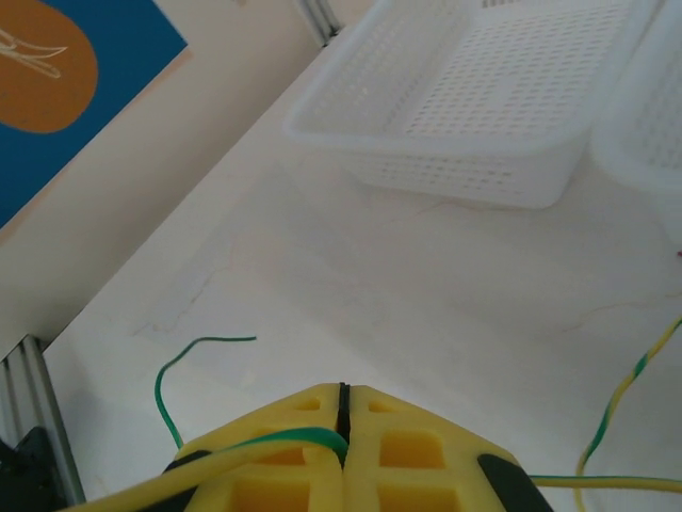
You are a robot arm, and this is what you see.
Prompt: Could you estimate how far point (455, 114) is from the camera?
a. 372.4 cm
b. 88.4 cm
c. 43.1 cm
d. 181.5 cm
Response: c.

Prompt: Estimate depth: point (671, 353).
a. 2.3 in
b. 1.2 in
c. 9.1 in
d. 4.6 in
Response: c.

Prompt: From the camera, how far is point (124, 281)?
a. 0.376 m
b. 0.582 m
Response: b.

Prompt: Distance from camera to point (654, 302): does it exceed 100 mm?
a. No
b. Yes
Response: b.

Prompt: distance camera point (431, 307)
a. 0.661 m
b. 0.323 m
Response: b.

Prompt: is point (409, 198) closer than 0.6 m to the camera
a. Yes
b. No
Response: a.

